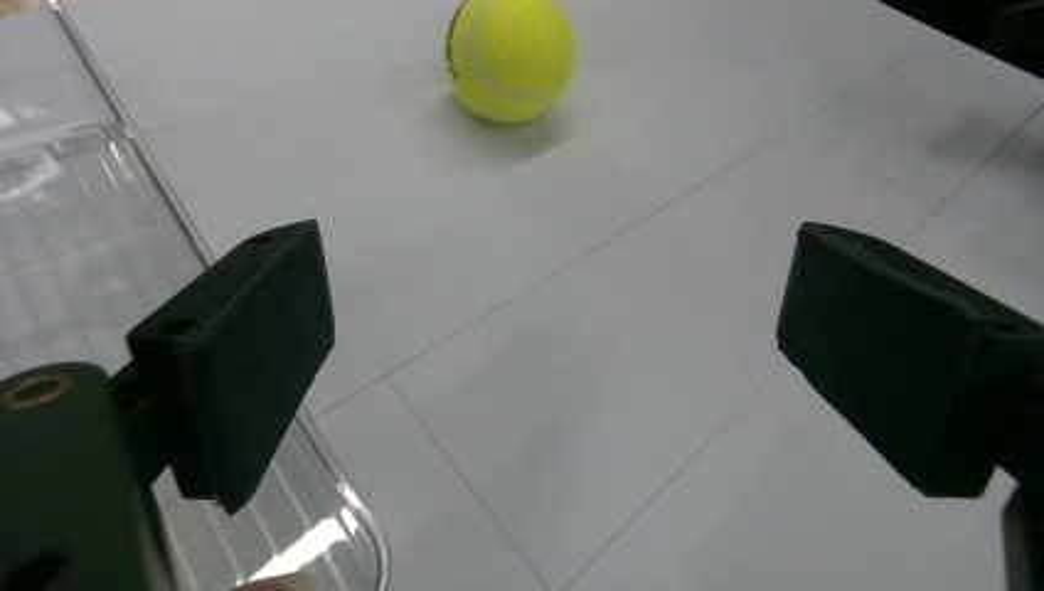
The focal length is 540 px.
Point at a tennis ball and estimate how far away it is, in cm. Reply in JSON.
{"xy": [508, 38], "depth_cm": 24.4}
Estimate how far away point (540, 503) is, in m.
0.175
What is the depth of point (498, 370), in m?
0.202
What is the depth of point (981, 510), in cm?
20.1
